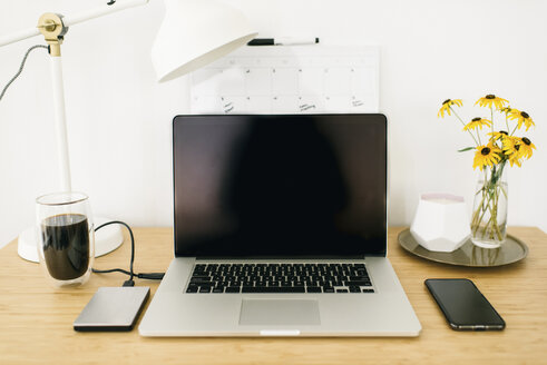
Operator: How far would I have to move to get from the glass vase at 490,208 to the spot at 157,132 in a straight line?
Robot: 61.5 cm
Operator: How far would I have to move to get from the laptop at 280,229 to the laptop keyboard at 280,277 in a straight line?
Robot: 10.4 cm
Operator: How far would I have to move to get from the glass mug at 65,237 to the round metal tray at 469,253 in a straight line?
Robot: 64.8 cm
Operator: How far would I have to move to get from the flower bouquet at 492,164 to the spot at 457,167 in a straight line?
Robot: 17.3 cm
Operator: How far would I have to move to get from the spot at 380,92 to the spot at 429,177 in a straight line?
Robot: 18.9 cm
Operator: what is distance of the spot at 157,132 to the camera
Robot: 118.0 cm
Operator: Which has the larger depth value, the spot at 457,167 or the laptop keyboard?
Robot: The spot at 457,167
